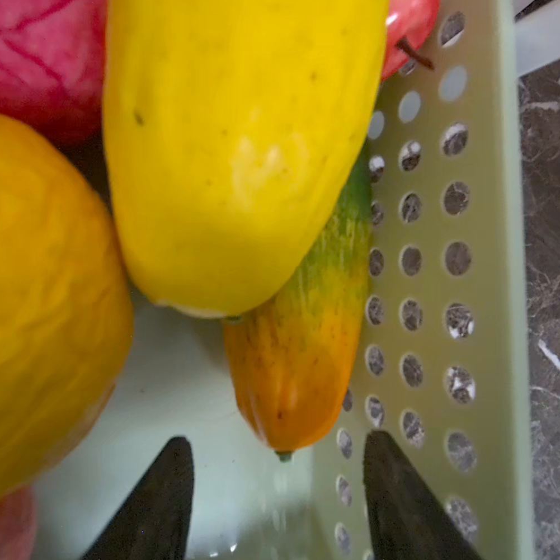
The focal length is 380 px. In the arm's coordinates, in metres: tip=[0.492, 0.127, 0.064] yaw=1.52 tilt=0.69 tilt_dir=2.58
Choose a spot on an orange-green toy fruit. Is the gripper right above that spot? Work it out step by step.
Orange-green toy fruit: pixel (296, 361)
Where the gripper would land: (261, 439)
Offset right in the picture ≈ 0.007 m
Offset up in the picture ≈ 0.020 m
Picture right, in the arm's axes = (cos(yaw), sin(yaw)) = (cos(1.52), sin(1.52)) = (0.051, 0.999)
Picture up, in the arm's axes = (-sin(yaw), cos(yaw)) = (-0.999, 0.051)
Move = offset right × picture right + offset up × picture up = 0.007 × (0.051, 0.999) + 0.020 × (-0.999, 0.051) = (-0.020, 0.008) m
New position = tip + move = (0.492, 0.127) + (-0.020, 0.008) = (0.472, 0.135) m
Length of the move = √((-0.020)² + 0.008²) = 0.022 m
Lined up (within 0.02 m)? 0.022 ≥ 0.02, so no
